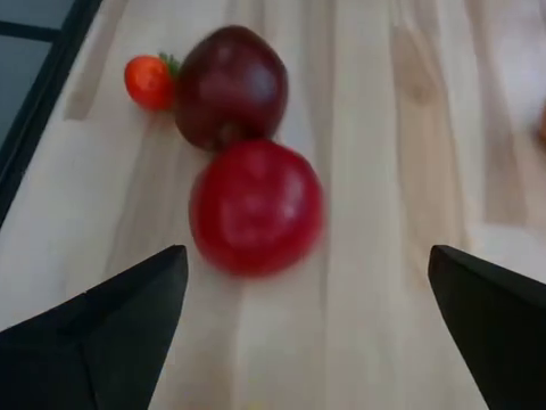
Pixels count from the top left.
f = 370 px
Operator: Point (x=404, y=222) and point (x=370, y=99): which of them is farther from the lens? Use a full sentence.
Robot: In terms of distance to the camera, between point (x=404, y=222) and point (x=370, y=99) the larger belongs to point (x=370, y=99).
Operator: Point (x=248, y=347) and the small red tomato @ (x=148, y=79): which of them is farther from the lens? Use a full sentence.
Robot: In terms of distance to the camera, between point (x=248, y=347) and the small red tomato @ (x=148, y=79) the larger belongs to the small red tomato @ (x=148, y=79).
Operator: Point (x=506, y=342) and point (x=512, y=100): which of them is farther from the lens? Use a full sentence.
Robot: In terms of distance to the camera, between point (x=506, y=342) and point (x=512, y=100) the larger belongs to point (x=512, y=100).
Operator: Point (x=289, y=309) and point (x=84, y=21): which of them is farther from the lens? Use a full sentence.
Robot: In terms of distance to the camera, between point (x=289, y=309) and point (x=84, y=21) the larger belongs to point (x=84, y=21).
